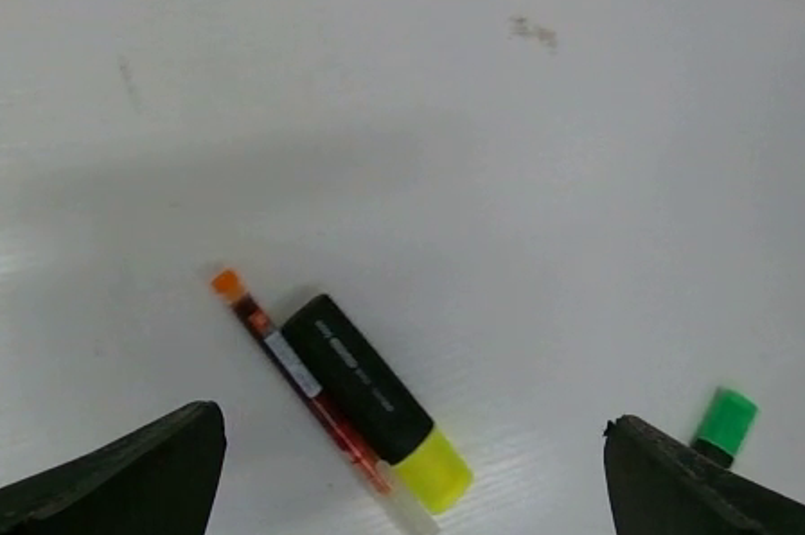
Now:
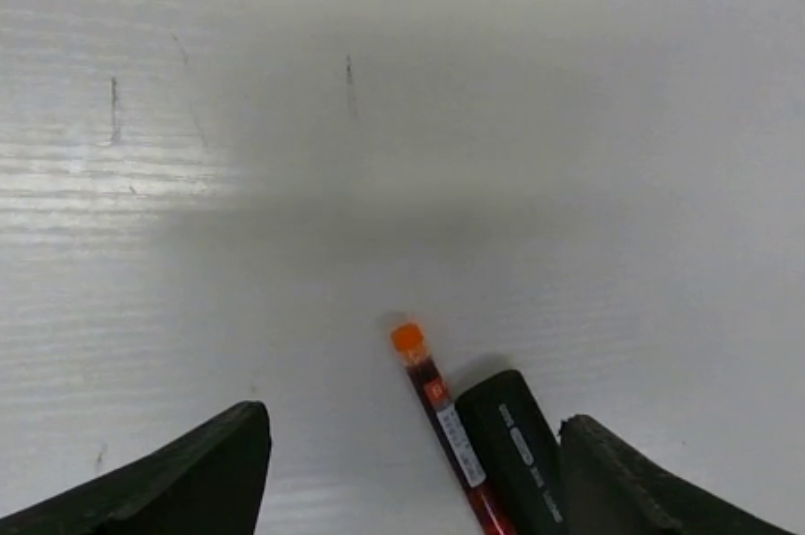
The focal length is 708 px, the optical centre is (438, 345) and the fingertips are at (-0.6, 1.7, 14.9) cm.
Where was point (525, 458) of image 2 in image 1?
[348, 363]
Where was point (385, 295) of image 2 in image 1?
[199, 248]
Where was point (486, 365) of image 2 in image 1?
[298, 293]
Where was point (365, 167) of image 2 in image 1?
[158, 141]
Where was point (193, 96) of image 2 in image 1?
out of view
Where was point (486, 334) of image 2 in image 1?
[293, 268]
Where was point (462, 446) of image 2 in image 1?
[294, 364]
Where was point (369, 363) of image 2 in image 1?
[196, 307]
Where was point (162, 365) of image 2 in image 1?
[7, 346]
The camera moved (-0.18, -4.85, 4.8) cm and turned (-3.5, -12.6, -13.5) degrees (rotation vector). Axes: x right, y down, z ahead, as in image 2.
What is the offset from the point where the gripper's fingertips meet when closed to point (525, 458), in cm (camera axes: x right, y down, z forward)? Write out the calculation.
In image 1: (348, 363)
Lens distortion: small
Corrected for the turn = (348, 363) rotated by (3.5, 12.6, 13.5) degrees = (506, 317)
Shift in y = 317 - 458 = -141 px
Pixels from centre = 317 - 345 = -28 px
Depth = (focal length * move down - pixels from centre * move ahead) / shift = (708 * (-4.85) - (-28) * 4.8) / (-141) = (-3433.8 - (-134.4)) / (-141) = -3299.4 / (-141) = 23.4 cm
Right of the camera = (x - centre x) * depth / focal length = (525 - 438) * 23.4 / 708 = 2.9 cm
Down from the camera = (y - centre y) * depth / focal length = (458 - 345) * 23.4 / 708 = 3.7 cm
Offset = (right, down, depth) - fingertips = (2.9, 3.7, 23.4) - (-0.6, 1.7, 14.9) = (3.5, 2.0, 8.5) cm
Between the fingers? no
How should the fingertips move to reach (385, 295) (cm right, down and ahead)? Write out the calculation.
In image 1: (199, 248)
Lens distortion: small
Corrected for the turn = (199, 248) rotated by (3.5, 12.6, 13.5) degrees = (393, 175)
Shift in y = 175 - 295 = -120 px
Pixels from centre = 175 - 345 = -170 px
Depth = (focal length * move down - pixels from centre * move ahead) / shift = (708 * (-4.85) - (-170) * 4.8) / (-120) = (-3433.8 - (-816)) / (-120) = -2617.8 / (-120) = 21.8 cm
Right of the camera = (x - centre x) * depth / focal length = (385 - 438) * 21.8 / 708 = -1.6 cm
Down from the camera = (y - centre y) * depth / focal length = (295 - 345) * 21.8 / 708 = -1.5 cm
Offset = (right, down, depth) - fingertips = (-1.6, -1.5, 21.8) - (-0.6, 1.7, 14.9) = (-1.0, -3.2, 6.9) cm
Between the fingers? no
